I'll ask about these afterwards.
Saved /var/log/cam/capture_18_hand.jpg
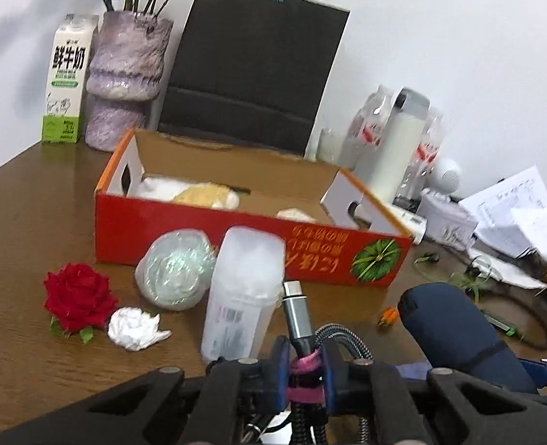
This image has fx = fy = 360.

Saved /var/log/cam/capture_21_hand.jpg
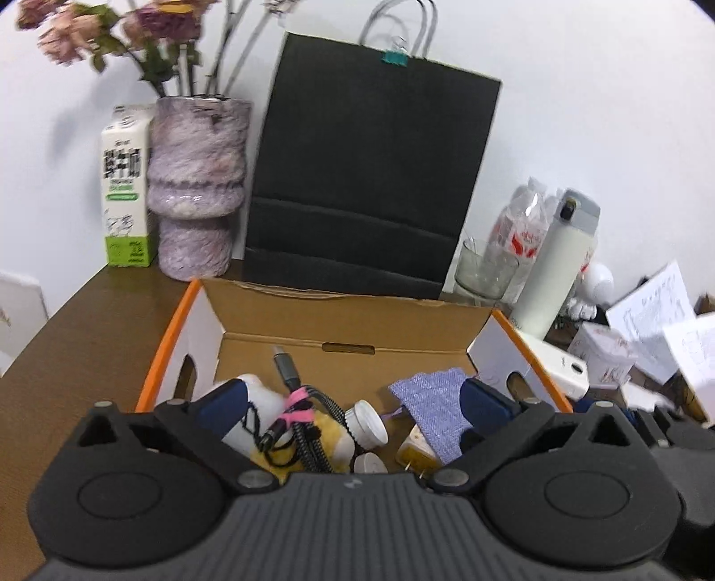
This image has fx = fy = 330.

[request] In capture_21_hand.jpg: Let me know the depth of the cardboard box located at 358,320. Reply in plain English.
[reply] 0.352 meters, roughly.
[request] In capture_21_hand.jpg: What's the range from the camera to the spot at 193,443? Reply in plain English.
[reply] Depth: 0.069 meters.
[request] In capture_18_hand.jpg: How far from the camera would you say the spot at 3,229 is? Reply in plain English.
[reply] The depth is 0.314 meters.
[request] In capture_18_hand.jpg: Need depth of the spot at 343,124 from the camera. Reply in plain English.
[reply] It's 0.731 meters away.
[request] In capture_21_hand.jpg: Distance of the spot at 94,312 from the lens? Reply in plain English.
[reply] Approximately 0.319 meters.
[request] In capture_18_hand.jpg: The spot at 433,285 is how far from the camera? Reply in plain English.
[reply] The spot at 433,285 sits about 0.239 meters away.
